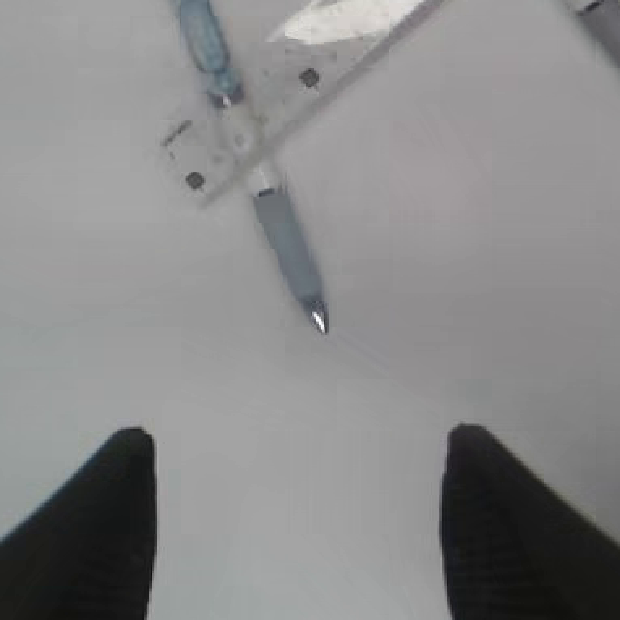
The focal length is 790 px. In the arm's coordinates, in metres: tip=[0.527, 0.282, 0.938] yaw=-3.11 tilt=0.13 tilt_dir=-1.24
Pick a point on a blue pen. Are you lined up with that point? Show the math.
Blue pen: at (288, 235)
Where the gripper would land: (313, 256)
Error right in the picture: about -0.009 m
Error up in the picture: about 0.007 m
Picture right, in the arm's axes = (cos(yaw), sin(yaw)) = (cos(-3.11), sin(-3.11)) = (-1.000, -0.032)
Picture up, in the arm's axes = (-sin(yaw), cos(yaw)) = (0.032, -1.000)
Move = error right * picture right + error up * picture up = -0.009 * (-1.000, -0.032) + 0.007 * (0.032, -1.000) = (0.009, -0.007) m
Goal = tip + move = (0.527, 0.282) + (0.009, -0.007) = (0.536, 0.275) m
Distance to move = sqrt(0.009^2 + (-0.007)^2) = 0.011 m
Lined up (within 0.02 m)? 0.011 < 0.02, so yes
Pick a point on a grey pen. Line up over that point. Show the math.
Grey pen: at (609, 23)
Where the gripper would land: (313, 256)
Error right in the picture: about 0.091 m
Error up in the picture: about 0.077 m
Picture right, in the arm's axes = (cos(yaw), sin(yaw)) = (cos(-3.11), sin(-3.11)) = (-1.000, -0.032)
Picture up, in the arm's axes = (-sin(yaw), cos(yaw)) = (0.032, -1.000)
Move = error right * picture right + error up * picture up = 0.091 * (-1.000, -0.032) + 0.077 * (0.032, -1.000) = (-0.089, -0.080) m
Goal = tip + move = (0.527, 0.282) + (-0.089, -0.080) = (0.438, 0.202) m
Distance to move = sqrt((-0.089)^2 + (-0.080)^2) = 0.120 m
Lined up to begin with (within 0.02 m)? 0.120 >= 0.02, so no
